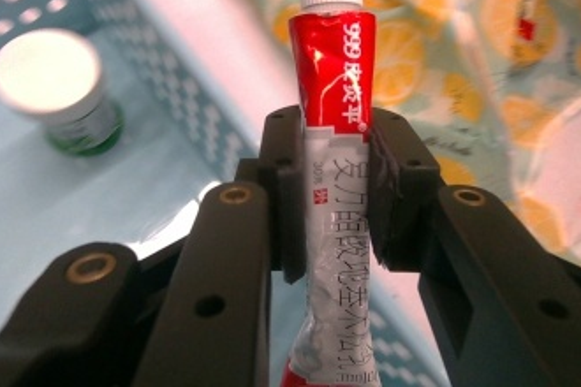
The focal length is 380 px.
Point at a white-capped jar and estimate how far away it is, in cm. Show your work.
Pixel: (46, 65)
Opposite edges: (37, 119), (95, 50)
Apparent size = sqrt((95 - 37)^2 + (119 - 50)^2) = 90 px
Physical size ≈ 3.8 cm
Depth = focal length * physical size / apparent size = 380 * 3.8 / 90 = 16.0 cm
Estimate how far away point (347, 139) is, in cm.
8.3
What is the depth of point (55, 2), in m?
0.207
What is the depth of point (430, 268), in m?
0.075
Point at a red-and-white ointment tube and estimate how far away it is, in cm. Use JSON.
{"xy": [333, 29], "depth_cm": 7.9}
